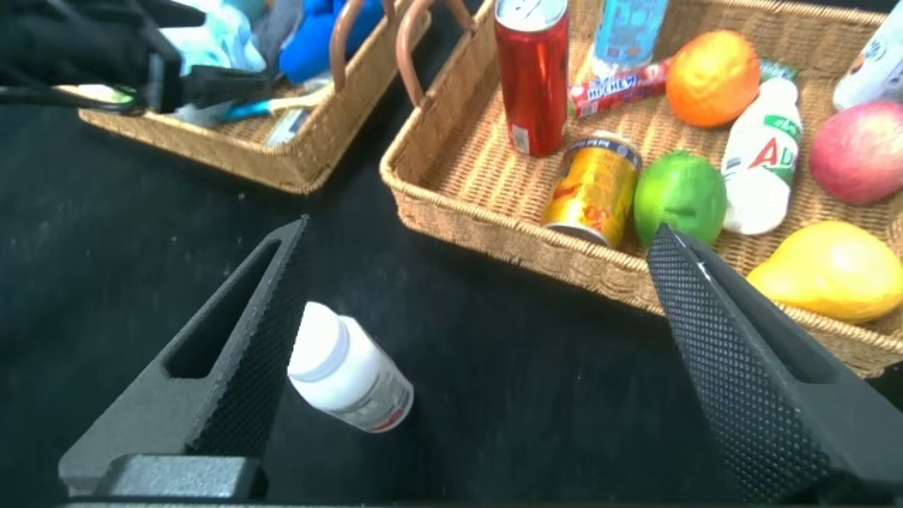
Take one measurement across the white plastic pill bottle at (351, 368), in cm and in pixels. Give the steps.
Real size ≈ 5.3 cm
Edges: (330, 415), (368, 335)
Apparent size = √((368 - 330)² + (415 - 335)²) = 89 px
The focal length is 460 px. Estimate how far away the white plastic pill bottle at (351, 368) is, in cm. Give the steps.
Depth = focal length · real size / apparent size = 460 · 5.3 / 89 = 27.4 cm
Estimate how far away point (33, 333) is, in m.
0.449
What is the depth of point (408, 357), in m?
0.379
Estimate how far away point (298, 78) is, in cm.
49.2
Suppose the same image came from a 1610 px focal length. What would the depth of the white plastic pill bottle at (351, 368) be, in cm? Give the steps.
Depth = focal length · real size / apparent size = 1610 · 5.3 / 89 = 95.9 cm
